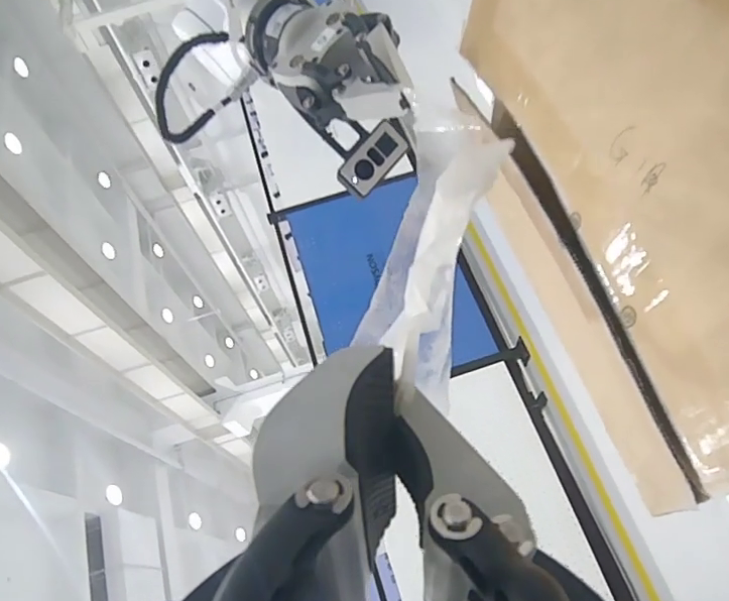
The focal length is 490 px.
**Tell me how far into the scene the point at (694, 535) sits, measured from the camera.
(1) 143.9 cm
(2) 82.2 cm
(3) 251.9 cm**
1

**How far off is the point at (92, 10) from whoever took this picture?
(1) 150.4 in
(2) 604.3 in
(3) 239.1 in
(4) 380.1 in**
3

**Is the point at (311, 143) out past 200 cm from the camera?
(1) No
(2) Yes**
2

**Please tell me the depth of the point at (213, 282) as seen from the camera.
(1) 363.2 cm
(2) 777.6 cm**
2

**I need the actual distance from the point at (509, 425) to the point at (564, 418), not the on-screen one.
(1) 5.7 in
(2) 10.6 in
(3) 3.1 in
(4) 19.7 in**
2

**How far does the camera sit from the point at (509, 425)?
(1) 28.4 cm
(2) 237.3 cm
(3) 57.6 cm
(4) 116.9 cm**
2

